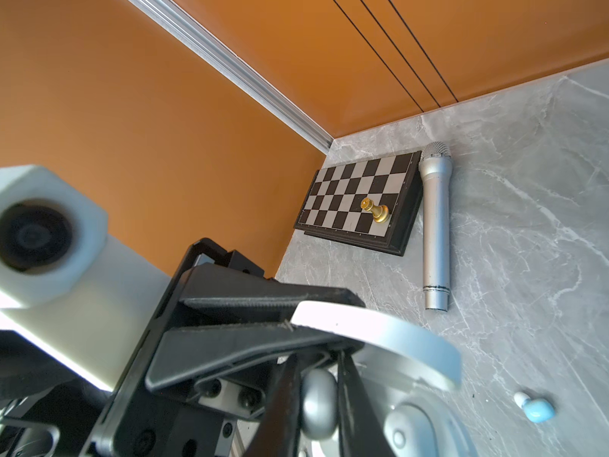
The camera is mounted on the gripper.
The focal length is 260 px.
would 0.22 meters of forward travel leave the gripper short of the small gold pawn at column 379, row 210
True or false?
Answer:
True
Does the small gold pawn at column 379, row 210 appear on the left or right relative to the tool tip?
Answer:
right
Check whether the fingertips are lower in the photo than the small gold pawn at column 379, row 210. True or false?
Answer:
True
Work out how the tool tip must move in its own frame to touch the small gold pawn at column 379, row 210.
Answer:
0.099 meters to the right, 0.080 meters down, 0.305 meters forward
